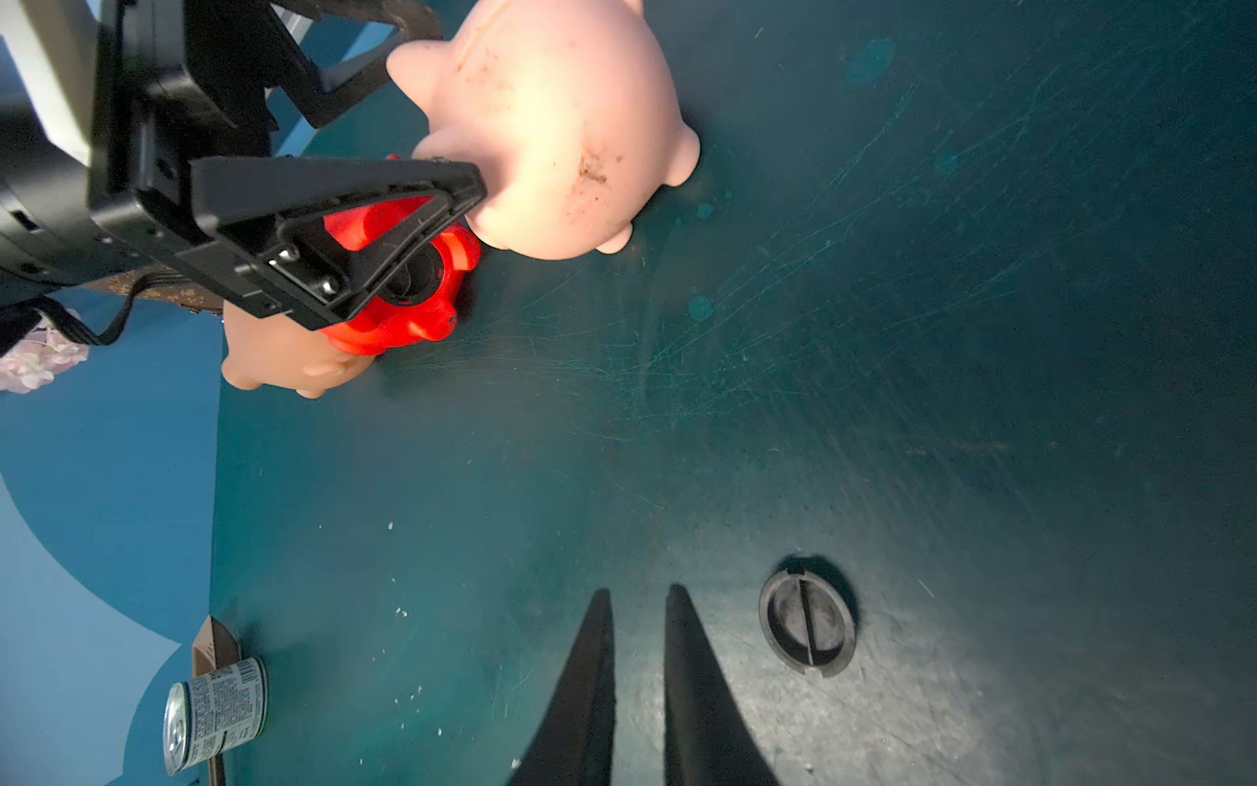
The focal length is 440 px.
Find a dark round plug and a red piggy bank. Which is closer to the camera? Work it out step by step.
Dark round plug: pixel (806, 622), depth: about 17.3 cm
Red piggy bank: pixel (409, 319), depth: about 30.4 cm
Compare the depths: 17.3 < 30.4
Closer: dark round plug
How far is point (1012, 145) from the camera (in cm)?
15.5
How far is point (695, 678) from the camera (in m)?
0.07
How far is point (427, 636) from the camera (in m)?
0.32
